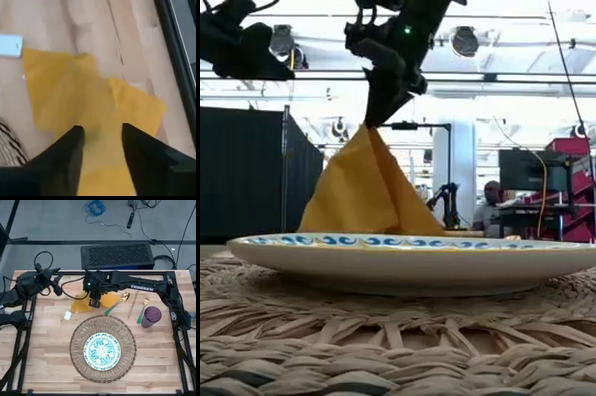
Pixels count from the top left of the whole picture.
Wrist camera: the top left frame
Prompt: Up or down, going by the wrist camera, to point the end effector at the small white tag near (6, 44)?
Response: Up

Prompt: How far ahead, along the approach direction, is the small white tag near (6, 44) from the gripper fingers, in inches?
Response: 7.8 inches

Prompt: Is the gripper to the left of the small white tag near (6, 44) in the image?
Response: No

